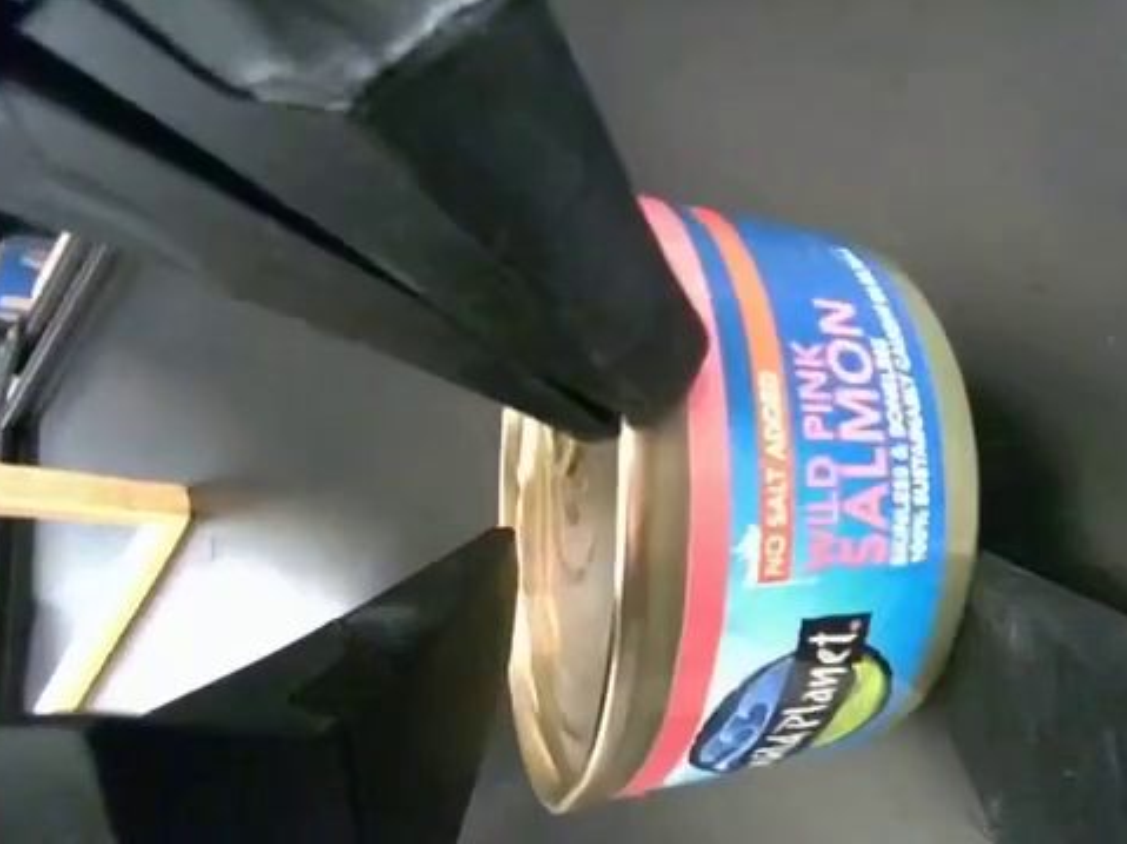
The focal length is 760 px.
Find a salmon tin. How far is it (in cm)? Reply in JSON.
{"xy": [747, 539], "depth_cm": 7.6}
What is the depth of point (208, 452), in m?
0.335
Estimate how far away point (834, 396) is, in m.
0.082
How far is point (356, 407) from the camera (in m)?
0.260
